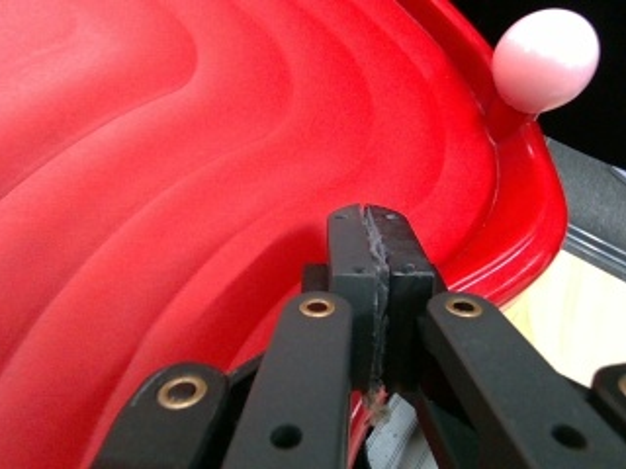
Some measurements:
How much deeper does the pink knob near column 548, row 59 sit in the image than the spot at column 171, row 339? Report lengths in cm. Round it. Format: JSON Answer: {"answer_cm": 3}
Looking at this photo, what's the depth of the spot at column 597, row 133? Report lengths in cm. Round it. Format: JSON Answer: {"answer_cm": 111}
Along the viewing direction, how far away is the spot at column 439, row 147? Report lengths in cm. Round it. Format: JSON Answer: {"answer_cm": 15}
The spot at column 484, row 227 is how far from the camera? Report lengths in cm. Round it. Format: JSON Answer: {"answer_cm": 14}
